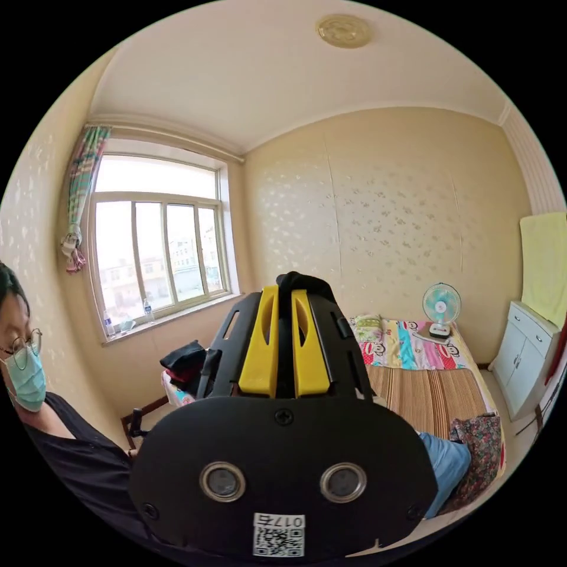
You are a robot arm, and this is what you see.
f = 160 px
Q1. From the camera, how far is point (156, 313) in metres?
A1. 1.45 m.

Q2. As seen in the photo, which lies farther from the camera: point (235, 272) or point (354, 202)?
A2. Point (235, 272).

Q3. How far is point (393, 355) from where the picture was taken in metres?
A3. 1.01 m.

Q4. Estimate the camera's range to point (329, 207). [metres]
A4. 1.61 m.

